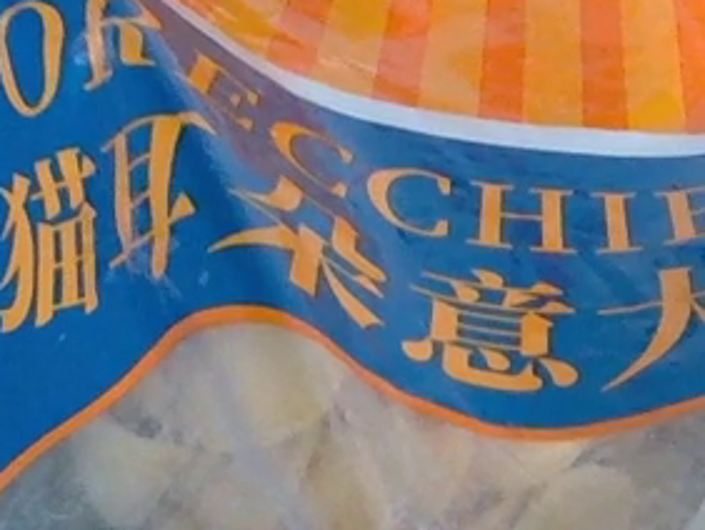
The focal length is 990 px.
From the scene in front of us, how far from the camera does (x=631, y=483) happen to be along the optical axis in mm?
83

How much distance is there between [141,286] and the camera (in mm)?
95

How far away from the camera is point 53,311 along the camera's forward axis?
0.320 ft

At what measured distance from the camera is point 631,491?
0.083 meters

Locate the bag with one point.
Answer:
(433, 371)

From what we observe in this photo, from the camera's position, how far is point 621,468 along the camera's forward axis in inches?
3.33

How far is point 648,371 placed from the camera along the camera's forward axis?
93mm

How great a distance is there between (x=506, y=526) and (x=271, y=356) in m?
0.025

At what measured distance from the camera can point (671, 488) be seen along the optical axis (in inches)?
3.27

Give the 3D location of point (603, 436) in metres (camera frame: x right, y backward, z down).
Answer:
(0.023, -0.087, 0.016)

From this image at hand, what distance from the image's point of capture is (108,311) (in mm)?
95

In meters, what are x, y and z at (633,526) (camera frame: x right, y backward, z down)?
(0.024, -0.081, 0.022)
